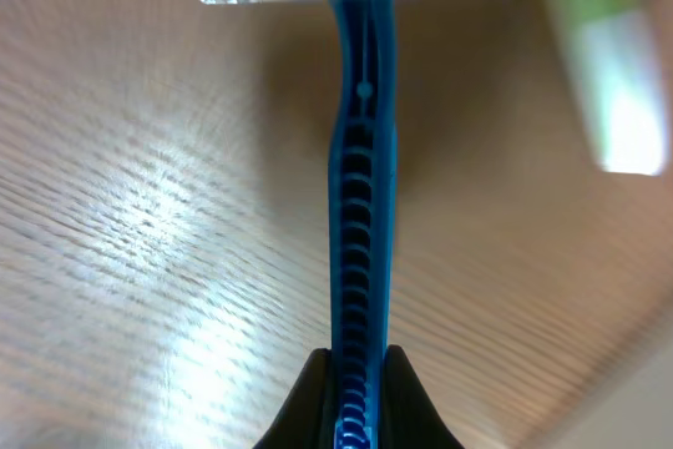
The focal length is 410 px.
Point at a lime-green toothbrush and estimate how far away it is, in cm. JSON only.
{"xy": [601, 25], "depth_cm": 11.4}
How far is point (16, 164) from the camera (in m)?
0.109
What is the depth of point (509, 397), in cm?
16.7
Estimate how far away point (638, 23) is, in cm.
11.6
